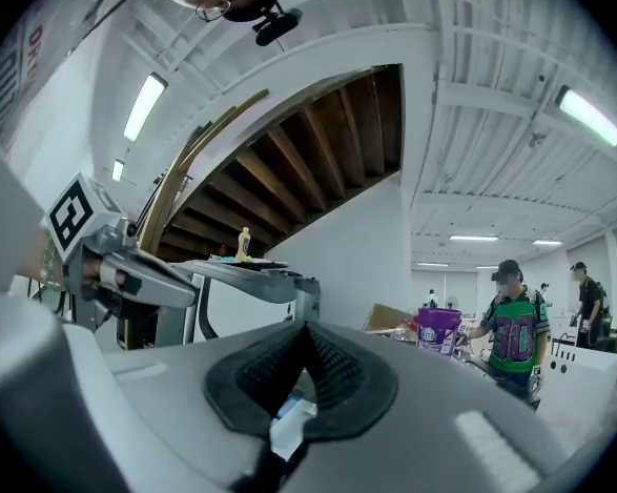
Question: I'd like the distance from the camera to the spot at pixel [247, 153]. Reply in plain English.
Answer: The z-distance from the camera to the spot at pixel [247, 153] is 101 centimetres.

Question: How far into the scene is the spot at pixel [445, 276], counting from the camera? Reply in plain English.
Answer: The distance between the lens and the spot at pixel [445, 276] is 433 centimetres.

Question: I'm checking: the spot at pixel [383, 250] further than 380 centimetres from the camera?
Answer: No

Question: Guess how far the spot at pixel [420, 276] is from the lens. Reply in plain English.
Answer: From where the picture was taken, the spot at pixel [420, 276] is about 458 centimetres away.

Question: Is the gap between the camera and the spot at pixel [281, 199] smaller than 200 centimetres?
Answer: Yes

